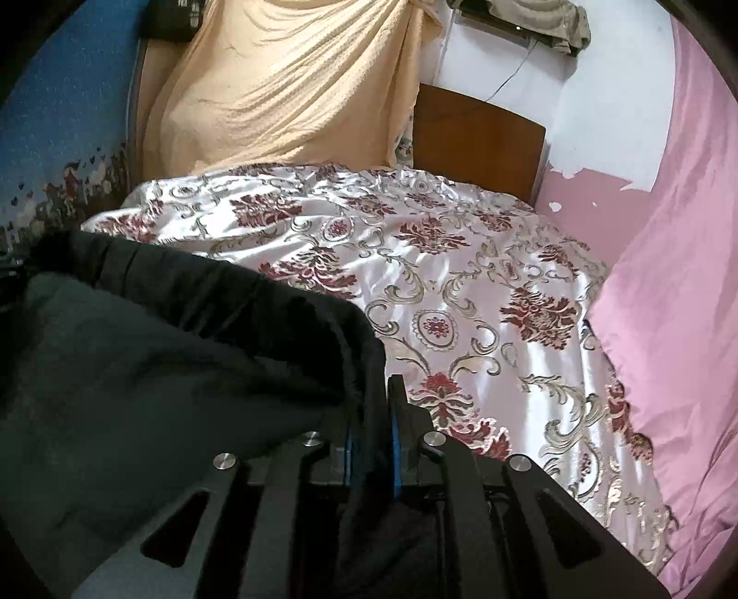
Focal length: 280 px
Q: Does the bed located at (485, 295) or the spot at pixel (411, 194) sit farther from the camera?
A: spot at pixel (411, 194)
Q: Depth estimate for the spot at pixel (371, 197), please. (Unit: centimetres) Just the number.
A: 80.5
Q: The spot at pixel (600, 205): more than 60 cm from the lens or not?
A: Yes.
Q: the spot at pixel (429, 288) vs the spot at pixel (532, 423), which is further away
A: spot at pixel (429, 288)
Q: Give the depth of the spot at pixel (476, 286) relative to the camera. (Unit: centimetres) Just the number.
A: 46.5
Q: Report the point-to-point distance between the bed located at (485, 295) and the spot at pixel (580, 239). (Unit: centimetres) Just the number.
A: 85.3
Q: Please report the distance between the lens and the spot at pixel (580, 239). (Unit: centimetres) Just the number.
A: 90.9
